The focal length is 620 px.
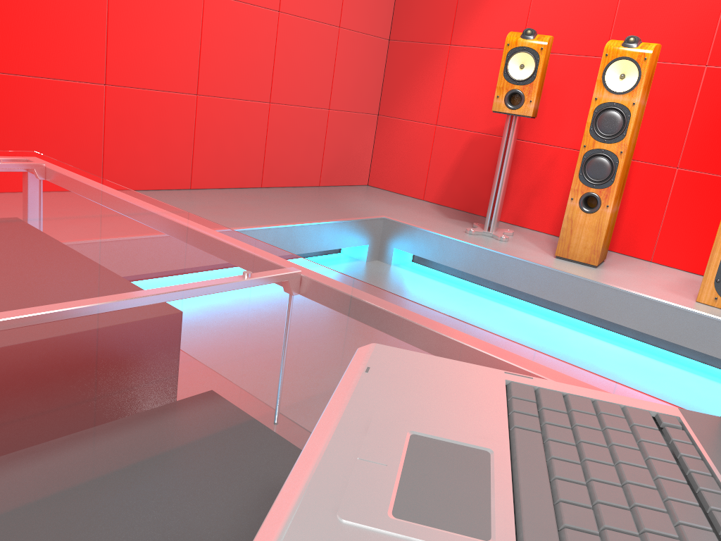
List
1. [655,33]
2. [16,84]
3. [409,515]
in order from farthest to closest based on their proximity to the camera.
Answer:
1. [655,33]
2. [16,84]
3. [409,515]

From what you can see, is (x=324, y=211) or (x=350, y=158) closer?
(x=324, y=211)

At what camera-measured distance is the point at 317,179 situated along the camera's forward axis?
4.12 meters

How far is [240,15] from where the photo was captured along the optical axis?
10.9 feet

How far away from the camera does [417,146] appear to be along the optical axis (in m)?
4.20

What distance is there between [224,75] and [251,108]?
0.26m

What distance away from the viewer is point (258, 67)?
3505 millimetres

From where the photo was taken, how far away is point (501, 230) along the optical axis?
344cm

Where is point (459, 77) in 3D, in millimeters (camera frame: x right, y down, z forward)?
(623, -1216, 3929)

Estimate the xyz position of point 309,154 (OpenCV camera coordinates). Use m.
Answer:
(-0.33, -0.74, 4.00)

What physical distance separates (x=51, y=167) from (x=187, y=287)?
25.3 inches

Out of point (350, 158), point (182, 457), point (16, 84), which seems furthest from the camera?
point (350, 158)

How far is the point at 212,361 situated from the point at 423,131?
12.7ft

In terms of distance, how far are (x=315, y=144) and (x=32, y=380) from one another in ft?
12.2

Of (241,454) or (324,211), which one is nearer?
(241,454)

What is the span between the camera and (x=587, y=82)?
3418mm

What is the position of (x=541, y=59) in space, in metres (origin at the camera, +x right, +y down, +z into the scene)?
(0.88, -1.03, 3.04)

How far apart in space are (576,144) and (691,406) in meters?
1.76

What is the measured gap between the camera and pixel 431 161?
4138mm

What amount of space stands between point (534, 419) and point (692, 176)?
10.5 feet

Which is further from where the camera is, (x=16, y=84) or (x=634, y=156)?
(x=634, y=156)

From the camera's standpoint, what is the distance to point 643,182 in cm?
329

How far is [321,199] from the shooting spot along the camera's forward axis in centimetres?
369
